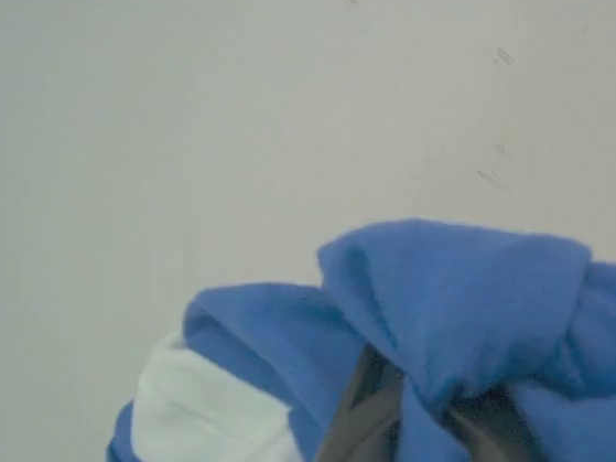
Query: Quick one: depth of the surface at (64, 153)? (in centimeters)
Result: about 46.9 cm
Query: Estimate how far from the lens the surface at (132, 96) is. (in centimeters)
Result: about 45.1 cm
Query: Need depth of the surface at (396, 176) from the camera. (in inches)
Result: about 16.8 in
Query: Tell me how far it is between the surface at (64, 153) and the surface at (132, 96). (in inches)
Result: about 2.8 in
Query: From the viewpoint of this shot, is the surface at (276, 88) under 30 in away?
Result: yes
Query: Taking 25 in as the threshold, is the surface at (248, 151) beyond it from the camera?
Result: no
